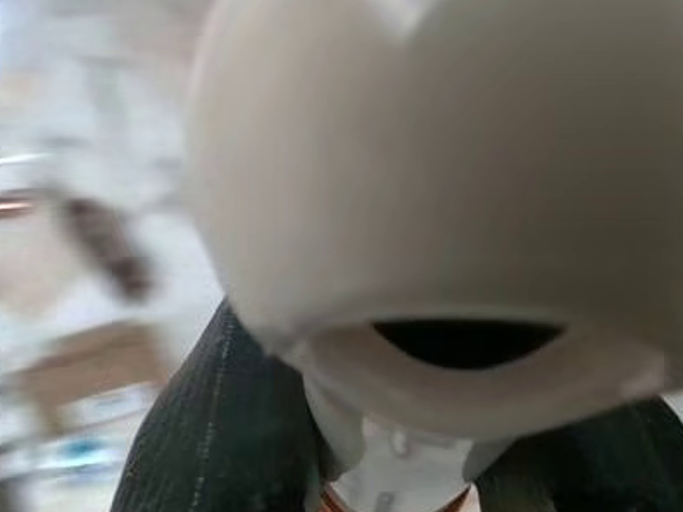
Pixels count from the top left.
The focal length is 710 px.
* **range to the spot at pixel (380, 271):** 6.2 centimeters.
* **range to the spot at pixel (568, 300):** 6.3 centimeters.
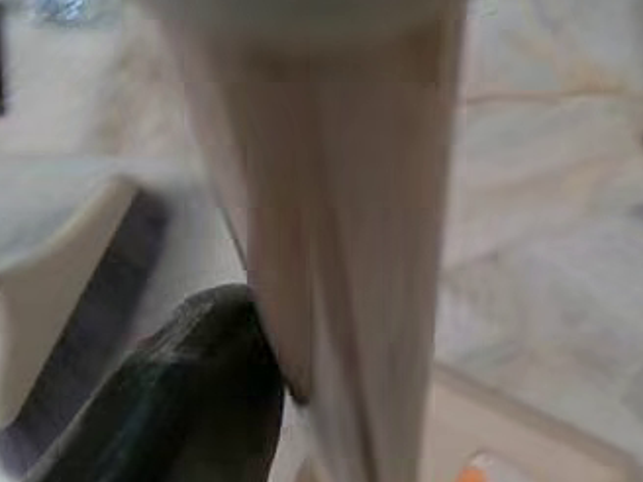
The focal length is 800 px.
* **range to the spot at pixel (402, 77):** 6.1 centimeters.
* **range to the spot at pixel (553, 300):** 71.1 centimeters.
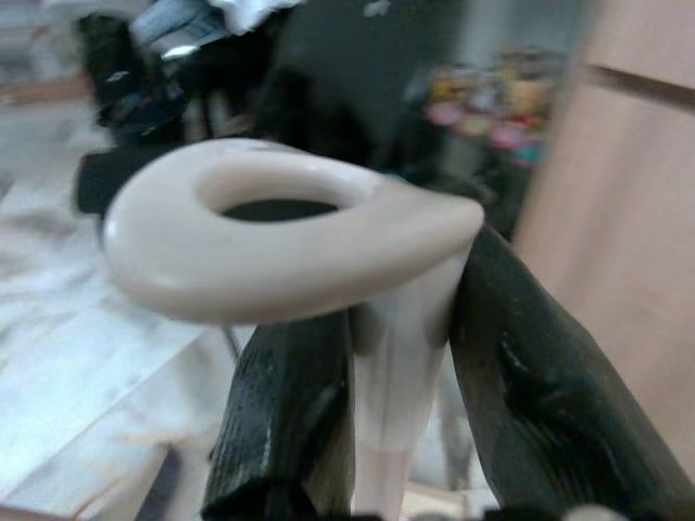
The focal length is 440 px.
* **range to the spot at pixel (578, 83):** 47.4 centimeters.
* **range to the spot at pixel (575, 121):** 49.3 centimeters.
